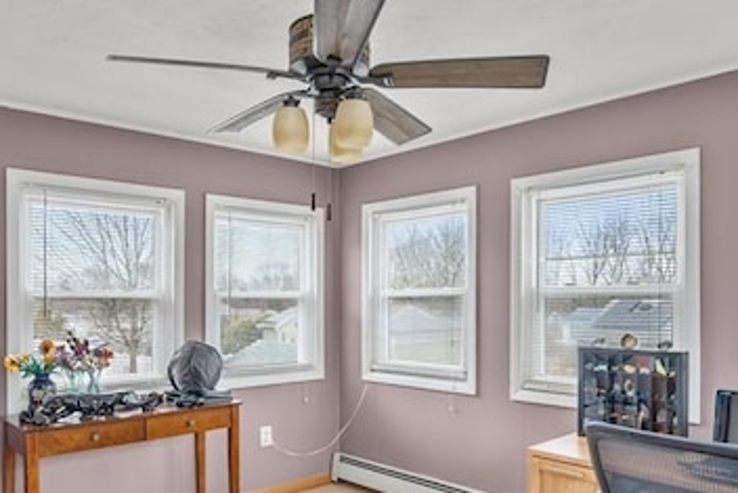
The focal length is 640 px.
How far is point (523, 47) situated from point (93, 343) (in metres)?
2.71

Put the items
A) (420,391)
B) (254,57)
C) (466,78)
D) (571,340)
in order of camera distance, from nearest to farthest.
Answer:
(466,78) < (254,57) < (571,340) < (420,391)

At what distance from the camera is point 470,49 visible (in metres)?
2.69

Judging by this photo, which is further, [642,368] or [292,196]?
[292,196]

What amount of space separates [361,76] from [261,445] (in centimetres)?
286

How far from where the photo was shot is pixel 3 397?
3.15 metres

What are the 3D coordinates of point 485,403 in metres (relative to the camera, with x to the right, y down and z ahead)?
(0.70, 0.96, 3.78)

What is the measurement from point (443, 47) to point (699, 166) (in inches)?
52.9

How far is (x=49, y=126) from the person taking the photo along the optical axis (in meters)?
3.46

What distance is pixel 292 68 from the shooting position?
2.17 metres

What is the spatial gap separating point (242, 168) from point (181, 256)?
0.76 m

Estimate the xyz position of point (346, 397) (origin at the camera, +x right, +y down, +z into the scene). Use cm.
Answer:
(-17, 114, 465)

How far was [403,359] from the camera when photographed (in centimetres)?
439

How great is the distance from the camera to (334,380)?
466 centimetres

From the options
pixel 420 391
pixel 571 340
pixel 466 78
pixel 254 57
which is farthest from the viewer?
pixel 420 391

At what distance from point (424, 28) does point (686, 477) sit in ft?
5.83

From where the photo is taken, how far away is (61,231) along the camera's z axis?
347cm

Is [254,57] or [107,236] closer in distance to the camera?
[254,57]

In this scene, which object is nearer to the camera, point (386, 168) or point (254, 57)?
point (254, 57)

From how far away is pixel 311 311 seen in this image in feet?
15.1

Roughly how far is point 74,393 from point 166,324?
751mm

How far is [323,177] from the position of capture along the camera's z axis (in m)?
4.75

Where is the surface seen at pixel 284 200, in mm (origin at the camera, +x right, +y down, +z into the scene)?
(-597, -307, 4474)
